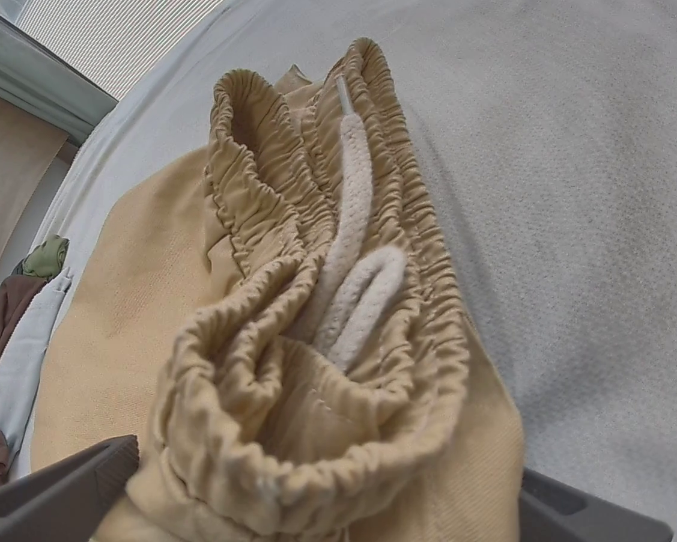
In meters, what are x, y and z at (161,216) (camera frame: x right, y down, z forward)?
(-0.102, -0.033, 0.161)

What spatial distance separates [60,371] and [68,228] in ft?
1.652

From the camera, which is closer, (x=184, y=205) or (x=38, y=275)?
(x=184, y=205)

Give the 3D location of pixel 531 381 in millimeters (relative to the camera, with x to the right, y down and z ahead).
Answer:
(51, 27, 73)

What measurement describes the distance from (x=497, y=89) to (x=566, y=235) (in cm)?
6.9

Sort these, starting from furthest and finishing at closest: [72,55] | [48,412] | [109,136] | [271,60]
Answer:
[72,55] → [109,136] → [271,60] → [48,412]

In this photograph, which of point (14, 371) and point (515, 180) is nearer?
point (515, 180)

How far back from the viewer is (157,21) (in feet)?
2.712

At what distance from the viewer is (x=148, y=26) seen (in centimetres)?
83.0

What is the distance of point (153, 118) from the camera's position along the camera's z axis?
1.297 ft

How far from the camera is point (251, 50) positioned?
289 millimetres

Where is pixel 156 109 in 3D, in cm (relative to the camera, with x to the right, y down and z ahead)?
(-28.0, -26.5, 41.3)

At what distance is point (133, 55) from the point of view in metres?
0.891

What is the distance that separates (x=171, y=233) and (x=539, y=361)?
17.2 cm

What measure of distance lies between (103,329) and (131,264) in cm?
4.2

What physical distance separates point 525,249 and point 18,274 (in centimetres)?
65.6

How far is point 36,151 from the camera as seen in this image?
80.7cm

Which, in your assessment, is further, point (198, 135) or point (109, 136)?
point (109, 136)

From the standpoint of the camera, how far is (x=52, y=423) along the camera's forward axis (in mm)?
107

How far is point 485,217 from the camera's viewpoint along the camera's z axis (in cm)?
9.7

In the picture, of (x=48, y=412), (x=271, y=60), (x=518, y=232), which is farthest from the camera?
(x=271, y=60)

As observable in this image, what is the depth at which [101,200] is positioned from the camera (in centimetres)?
37.1

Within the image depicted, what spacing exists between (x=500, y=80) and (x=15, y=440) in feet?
1.851
